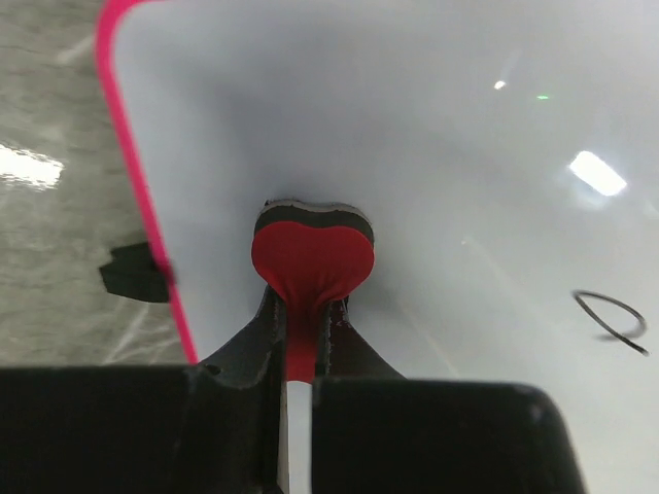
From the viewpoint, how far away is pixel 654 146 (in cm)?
11.0

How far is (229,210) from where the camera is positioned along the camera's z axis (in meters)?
0.146

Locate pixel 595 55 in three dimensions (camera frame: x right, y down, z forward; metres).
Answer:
(0.068, -0.049, 0.101)

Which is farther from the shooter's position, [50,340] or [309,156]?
[50,340]

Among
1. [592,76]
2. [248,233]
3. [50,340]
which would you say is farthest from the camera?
[50,340]

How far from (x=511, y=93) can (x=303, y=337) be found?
92 millimetres

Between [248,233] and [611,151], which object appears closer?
[611,151]

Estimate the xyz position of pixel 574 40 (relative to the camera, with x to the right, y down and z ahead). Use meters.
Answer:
(0.062, -0.053, 0.100)

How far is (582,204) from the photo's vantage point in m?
0.122

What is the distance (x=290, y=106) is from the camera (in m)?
0.123

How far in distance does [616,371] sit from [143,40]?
19.8 cm

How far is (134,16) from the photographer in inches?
4.75

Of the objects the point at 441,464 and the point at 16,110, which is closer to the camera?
the point at 441,464

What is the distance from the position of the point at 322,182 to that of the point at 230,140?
0.034 m

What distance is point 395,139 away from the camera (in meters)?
0.122

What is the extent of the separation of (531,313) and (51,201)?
0.192 m

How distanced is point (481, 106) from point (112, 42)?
0.115 m

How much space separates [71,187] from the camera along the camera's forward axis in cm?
16.3

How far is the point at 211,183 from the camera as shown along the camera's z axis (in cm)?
14.2

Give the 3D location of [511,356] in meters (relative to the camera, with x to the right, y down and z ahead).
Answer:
(0.070, 0.041, 0.153)

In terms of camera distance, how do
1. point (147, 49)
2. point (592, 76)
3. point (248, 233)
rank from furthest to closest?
1. point (248, 233)
2. point (147, 49)
3. point (592, 76)

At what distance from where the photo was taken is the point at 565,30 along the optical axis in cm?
9.9

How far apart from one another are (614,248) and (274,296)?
4.28 inches
